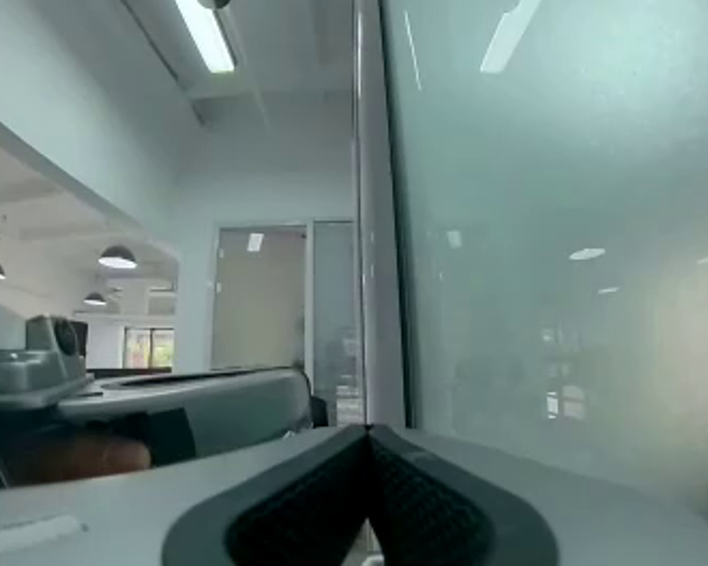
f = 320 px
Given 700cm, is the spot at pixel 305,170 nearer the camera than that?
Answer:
yes
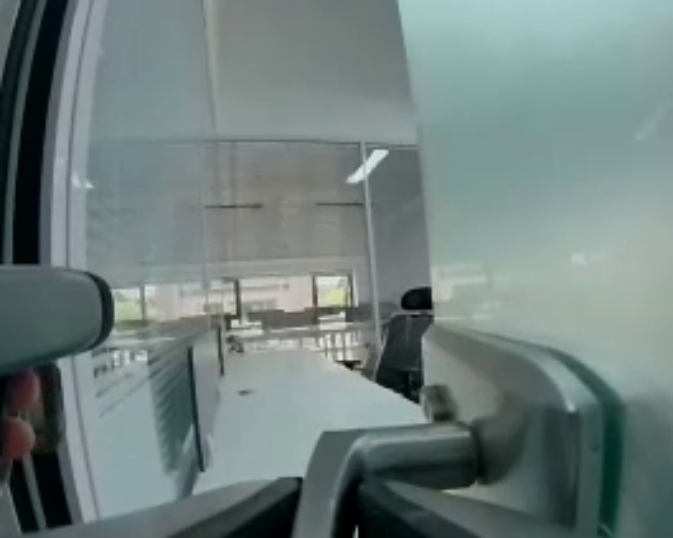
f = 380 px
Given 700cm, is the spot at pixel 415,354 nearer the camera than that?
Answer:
yes
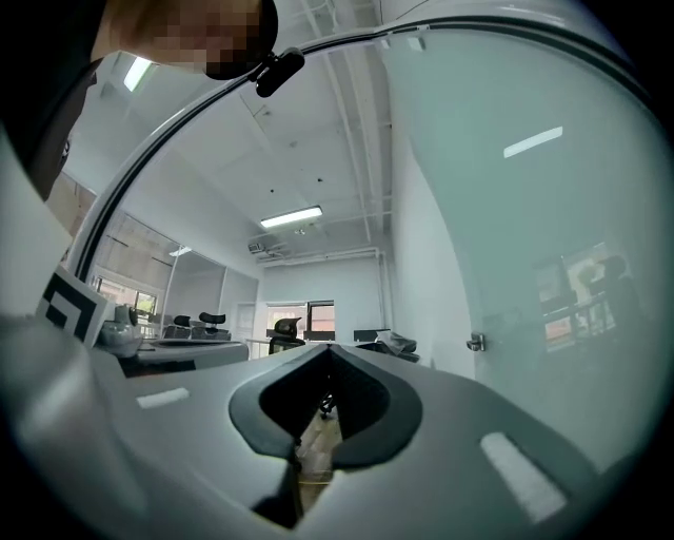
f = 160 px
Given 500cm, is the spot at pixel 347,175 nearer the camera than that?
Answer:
yes
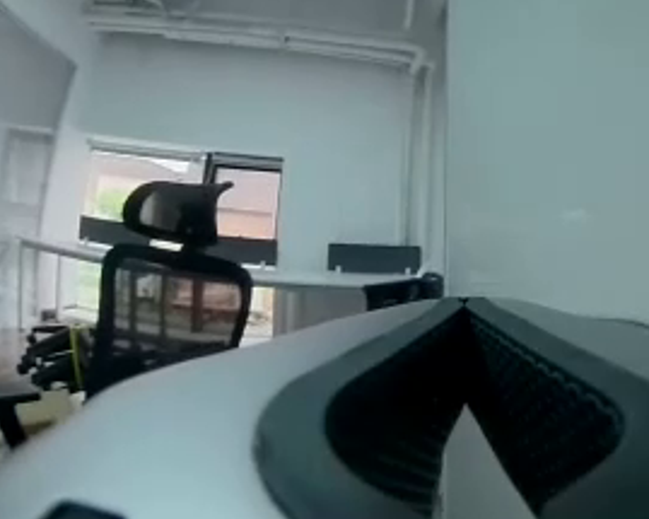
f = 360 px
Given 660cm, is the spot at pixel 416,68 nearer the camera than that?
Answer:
yes
